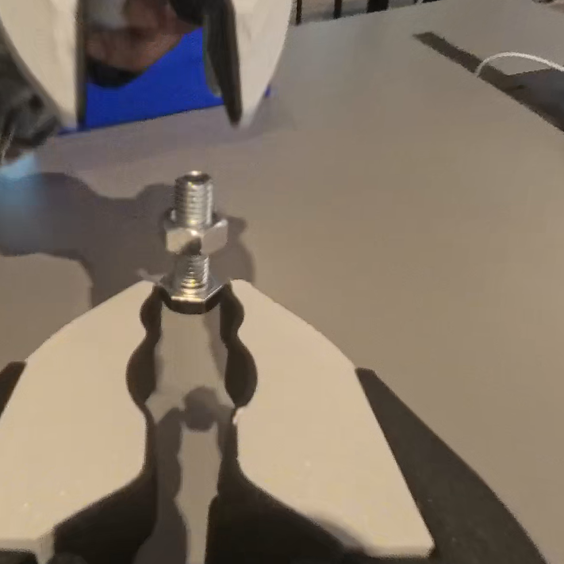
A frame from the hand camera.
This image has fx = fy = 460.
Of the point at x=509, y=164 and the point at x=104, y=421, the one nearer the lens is the point at x=104, y=421.
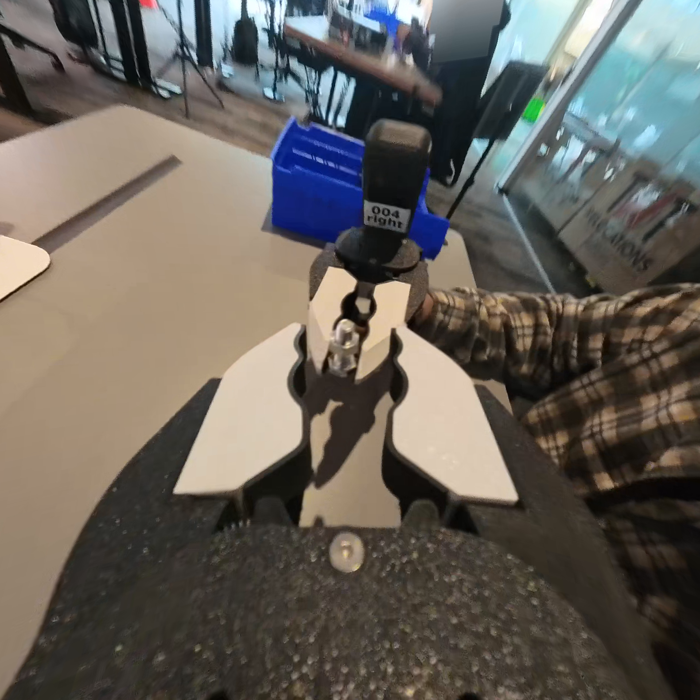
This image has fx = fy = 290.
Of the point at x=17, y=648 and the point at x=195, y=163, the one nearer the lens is the point at x=17, y=648.
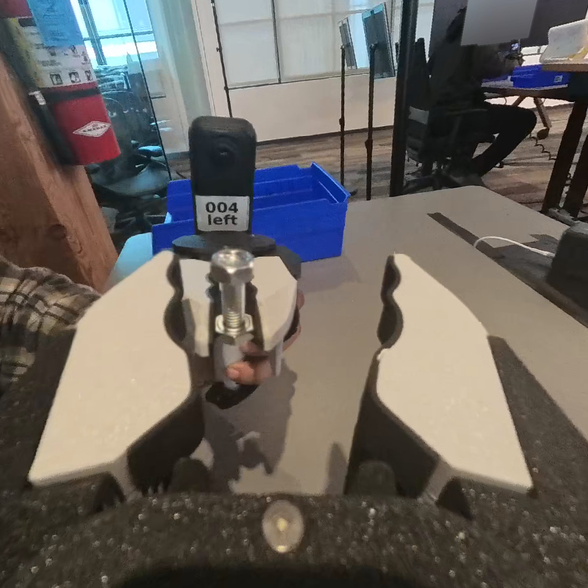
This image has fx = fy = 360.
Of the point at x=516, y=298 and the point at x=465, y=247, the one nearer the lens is the point at x=516, y=298.
